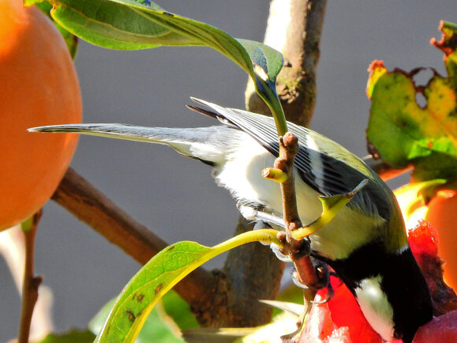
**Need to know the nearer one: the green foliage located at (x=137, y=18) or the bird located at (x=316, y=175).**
the green foliage

